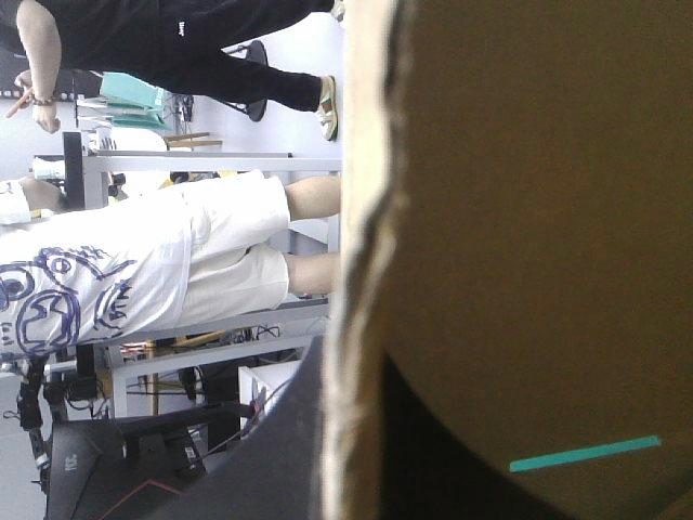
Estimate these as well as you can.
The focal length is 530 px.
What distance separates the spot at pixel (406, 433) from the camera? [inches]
3.1 inches from the camera.

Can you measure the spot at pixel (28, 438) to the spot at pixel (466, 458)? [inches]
~127.4 inches

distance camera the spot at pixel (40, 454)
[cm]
Approximately 260.8 centimetres.

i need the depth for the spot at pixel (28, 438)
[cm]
271.1 centimetres or so.

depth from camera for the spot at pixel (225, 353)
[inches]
Maybe 123.3 inches.

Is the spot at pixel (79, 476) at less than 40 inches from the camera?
No

